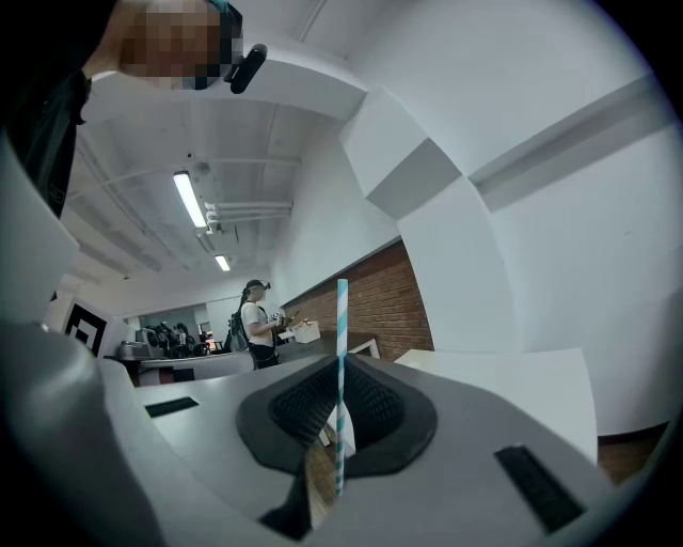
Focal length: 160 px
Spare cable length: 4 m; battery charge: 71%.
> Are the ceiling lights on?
Yes, the ceiling lights are on.
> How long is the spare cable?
The spare cable is 4 m long.
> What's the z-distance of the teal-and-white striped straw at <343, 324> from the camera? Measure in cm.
~10 centimeters
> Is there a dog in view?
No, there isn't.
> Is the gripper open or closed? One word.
Closed
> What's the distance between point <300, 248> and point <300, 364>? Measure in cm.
~242 centimeters
